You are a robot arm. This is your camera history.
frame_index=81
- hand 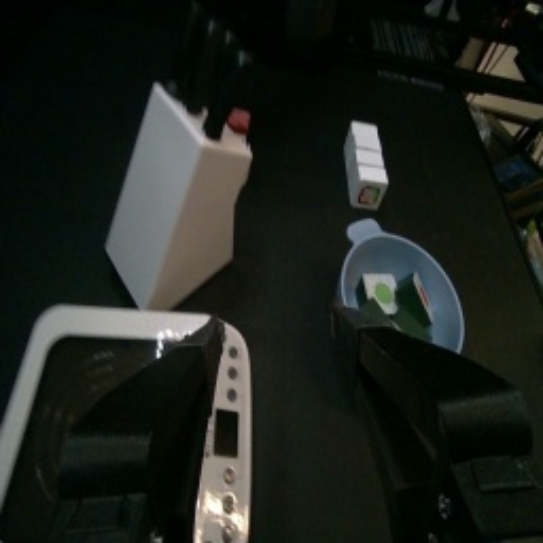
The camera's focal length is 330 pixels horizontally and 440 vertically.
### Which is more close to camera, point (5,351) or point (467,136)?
Point (5,351)

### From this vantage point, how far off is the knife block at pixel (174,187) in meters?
Around 0.263 m

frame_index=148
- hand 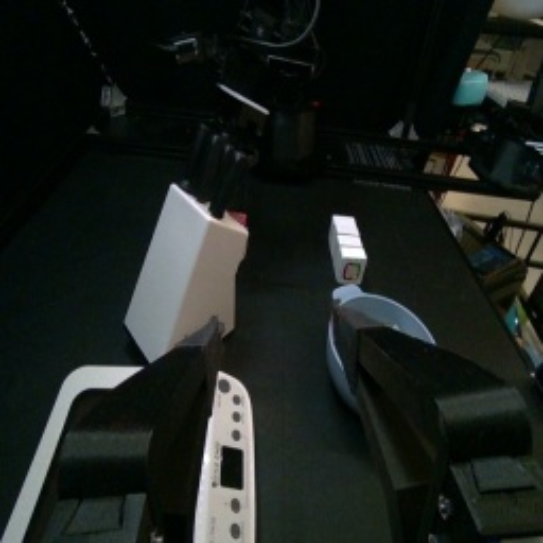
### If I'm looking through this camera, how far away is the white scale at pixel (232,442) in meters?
Around 0.299 m

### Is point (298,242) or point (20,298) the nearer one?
Point (20,298)

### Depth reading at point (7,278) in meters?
Around 0.428 m

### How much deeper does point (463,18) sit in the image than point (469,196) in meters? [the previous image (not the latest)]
Around 0.238 m

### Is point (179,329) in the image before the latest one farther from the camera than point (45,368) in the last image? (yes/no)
No

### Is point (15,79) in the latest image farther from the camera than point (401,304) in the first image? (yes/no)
Yes

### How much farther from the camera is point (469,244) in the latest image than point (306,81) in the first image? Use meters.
0.442 m

